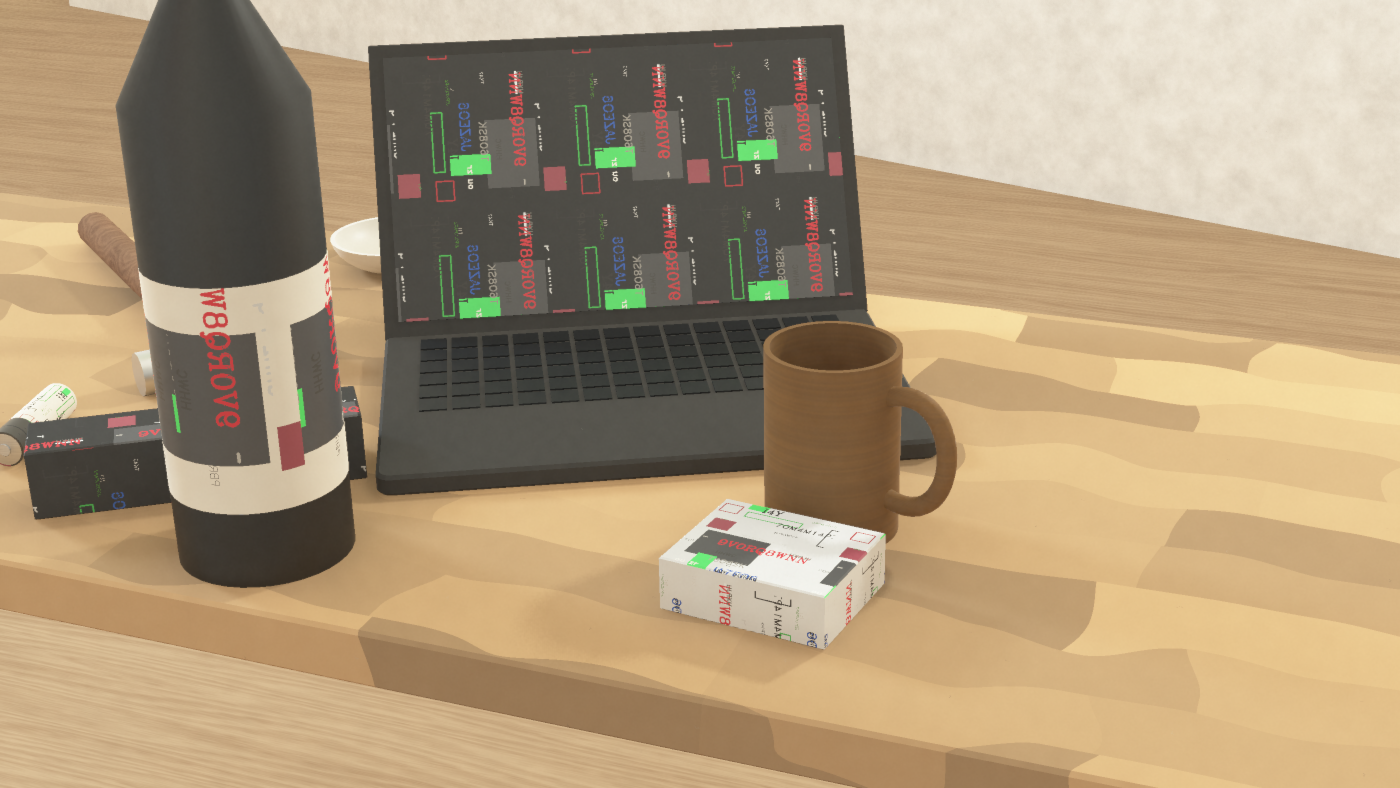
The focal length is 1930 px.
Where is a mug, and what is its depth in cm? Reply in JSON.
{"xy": [845, 427], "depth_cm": 93.1}
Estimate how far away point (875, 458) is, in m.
0.94
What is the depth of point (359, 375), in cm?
118.4
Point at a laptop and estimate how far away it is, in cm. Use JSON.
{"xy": [605, 249], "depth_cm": 122.7}
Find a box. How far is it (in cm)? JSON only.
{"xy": [773, 572], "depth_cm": 88.5}
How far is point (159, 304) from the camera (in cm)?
89.1
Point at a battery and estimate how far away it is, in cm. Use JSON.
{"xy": [37, 410], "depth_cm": 109.3}
